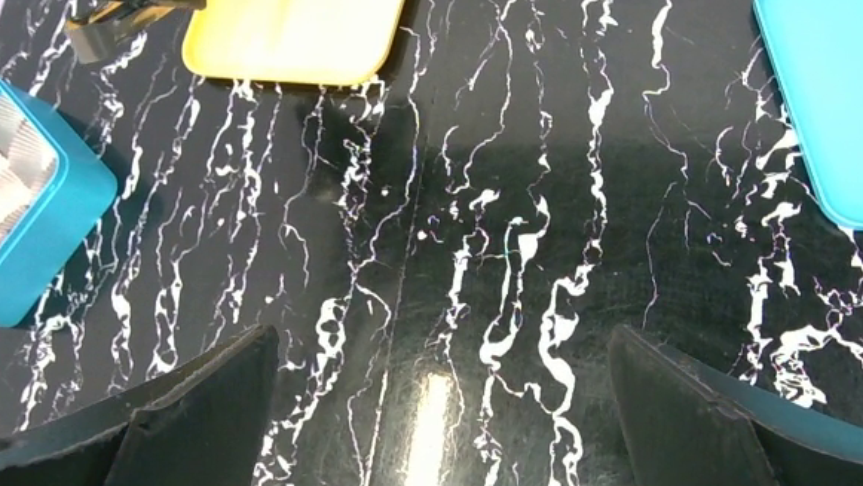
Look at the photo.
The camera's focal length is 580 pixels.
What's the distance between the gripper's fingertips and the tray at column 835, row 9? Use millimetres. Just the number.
380
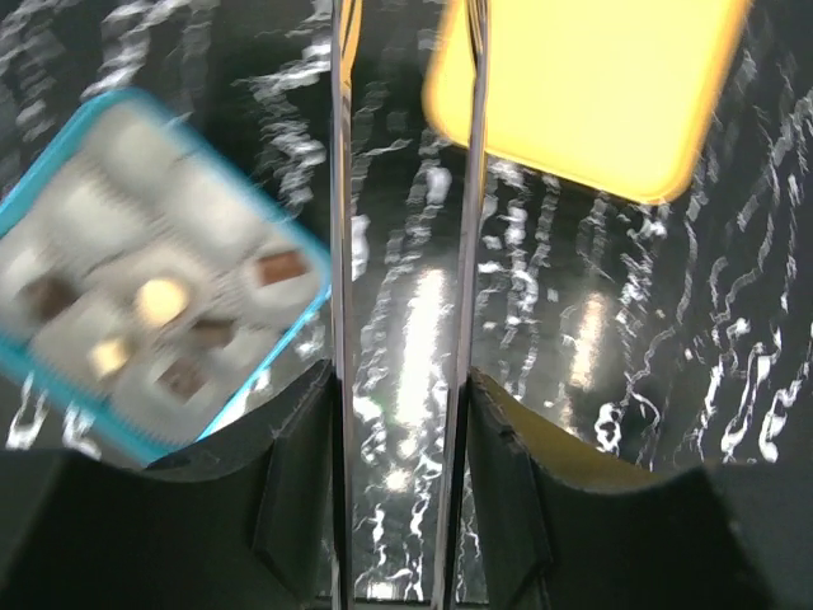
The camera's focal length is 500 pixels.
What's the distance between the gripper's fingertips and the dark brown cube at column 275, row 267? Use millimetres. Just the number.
242
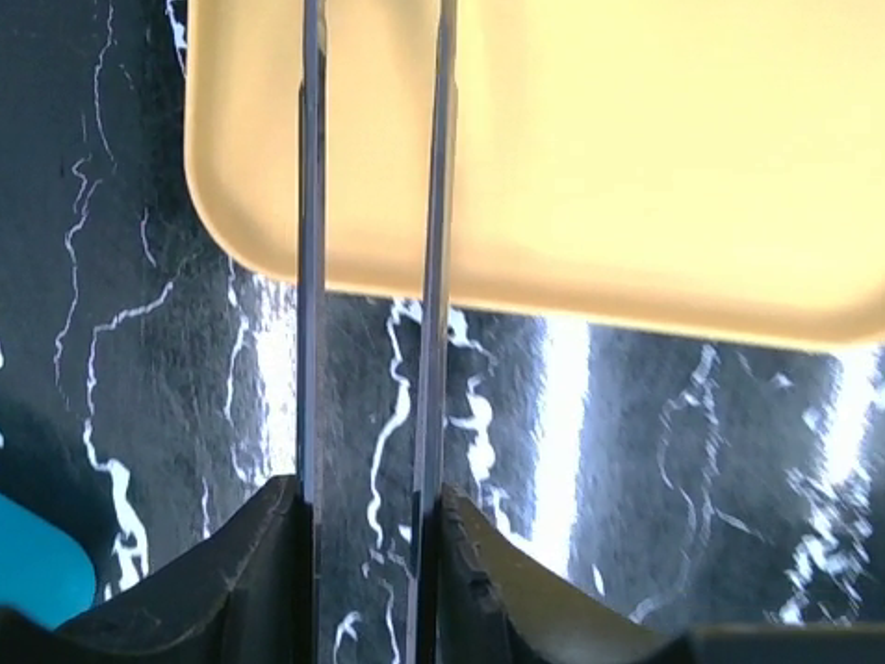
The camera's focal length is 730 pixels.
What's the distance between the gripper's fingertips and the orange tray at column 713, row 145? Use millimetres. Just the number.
143
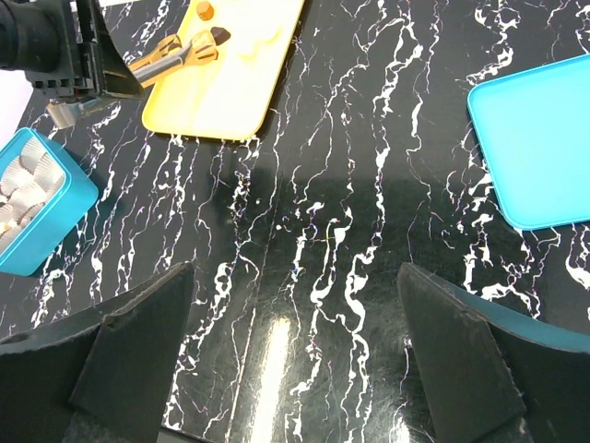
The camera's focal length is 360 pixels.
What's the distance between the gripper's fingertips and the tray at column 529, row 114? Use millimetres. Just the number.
397
